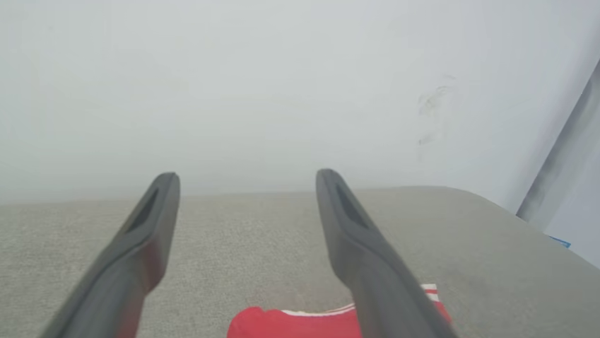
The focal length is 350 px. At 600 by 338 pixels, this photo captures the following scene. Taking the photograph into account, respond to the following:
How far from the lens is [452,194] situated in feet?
2.089

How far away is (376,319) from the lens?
6.8 cm

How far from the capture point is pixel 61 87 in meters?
0.453

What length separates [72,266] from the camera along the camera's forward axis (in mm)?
281

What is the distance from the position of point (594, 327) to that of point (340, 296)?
0.276m

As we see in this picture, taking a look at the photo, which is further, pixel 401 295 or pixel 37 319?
pixel 37 319

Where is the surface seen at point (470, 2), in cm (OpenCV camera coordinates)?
(33.8, -33.3, 70.5)

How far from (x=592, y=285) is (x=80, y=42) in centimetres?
73.6

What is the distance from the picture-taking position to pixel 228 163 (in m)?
0.628

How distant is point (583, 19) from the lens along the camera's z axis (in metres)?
0.879

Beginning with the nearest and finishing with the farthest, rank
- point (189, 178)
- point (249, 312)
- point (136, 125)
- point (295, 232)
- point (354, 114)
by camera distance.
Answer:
point (249, 312) → point (295, 232) → point (136, 125) → point (189, 178) → point (354, 114)

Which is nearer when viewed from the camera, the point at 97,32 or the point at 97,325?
the point at 97,325

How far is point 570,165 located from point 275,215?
3.395ft

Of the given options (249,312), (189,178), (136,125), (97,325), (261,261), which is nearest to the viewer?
(97,325)

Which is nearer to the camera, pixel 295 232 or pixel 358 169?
pixel 295 232

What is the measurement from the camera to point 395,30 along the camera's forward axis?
0.657 metres

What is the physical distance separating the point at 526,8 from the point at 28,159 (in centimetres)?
101.4

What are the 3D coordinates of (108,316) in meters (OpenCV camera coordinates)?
(-0.035, 0.027, 0.061)

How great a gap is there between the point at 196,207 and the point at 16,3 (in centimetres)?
35.0

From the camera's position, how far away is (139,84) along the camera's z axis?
498 millimetres

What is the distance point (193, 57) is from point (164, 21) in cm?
6.7

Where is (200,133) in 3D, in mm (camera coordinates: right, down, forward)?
(-172, -61, 578)

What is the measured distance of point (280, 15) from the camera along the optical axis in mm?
549
